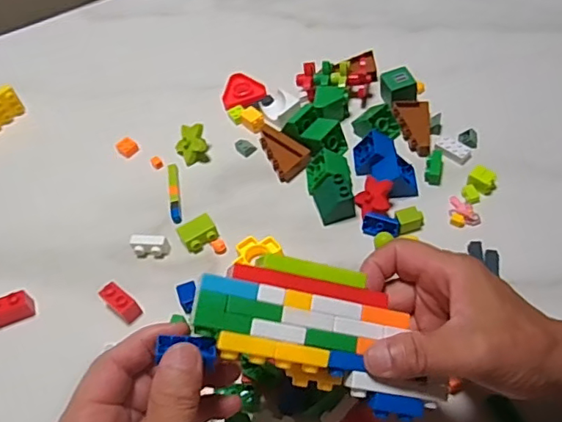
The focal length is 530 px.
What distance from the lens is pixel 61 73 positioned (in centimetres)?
66.8

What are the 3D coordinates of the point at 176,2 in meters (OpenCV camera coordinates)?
(-0.133, -0.269, 0.732)

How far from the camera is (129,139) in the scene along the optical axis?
1.878ft

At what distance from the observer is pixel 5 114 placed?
0.624m

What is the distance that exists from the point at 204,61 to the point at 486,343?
513mm

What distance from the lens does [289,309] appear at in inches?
11.82

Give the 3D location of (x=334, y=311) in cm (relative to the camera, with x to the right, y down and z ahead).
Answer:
(3.2, 5.9, 30.6)

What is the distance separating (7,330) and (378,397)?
33.0 centimetres

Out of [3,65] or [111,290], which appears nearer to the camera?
[111,290]

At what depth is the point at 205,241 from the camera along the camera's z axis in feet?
1.592

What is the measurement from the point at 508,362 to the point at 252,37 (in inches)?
20.86

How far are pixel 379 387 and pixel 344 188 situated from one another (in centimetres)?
21.0

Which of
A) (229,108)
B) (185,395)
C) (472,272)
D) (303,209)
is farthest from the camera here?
(229,108)

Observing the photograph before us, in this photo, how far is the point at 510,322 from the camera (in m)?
0.288

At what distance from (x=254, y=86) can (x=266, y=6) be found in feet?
0.520

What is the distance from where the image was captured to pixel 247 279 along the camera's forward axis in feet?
0.983

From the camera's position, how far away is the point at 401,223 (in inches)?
18.34

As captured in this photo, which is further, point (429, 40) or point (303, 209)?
point (429, 40)

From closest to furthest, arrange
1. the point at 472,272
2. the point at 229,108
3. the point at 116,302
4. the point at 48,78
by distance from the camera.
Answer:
the point at 472,272
the point at 116,302
the point at 229,108
the point at 48,78

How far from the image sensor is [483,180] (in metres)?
0.478

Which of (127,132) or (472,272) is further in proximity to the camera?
(127,132)

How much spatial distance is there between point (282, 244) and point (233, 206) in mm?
70

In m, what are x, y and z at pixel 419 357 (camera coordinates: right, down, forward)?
(0.077, 0.082, 0.287)
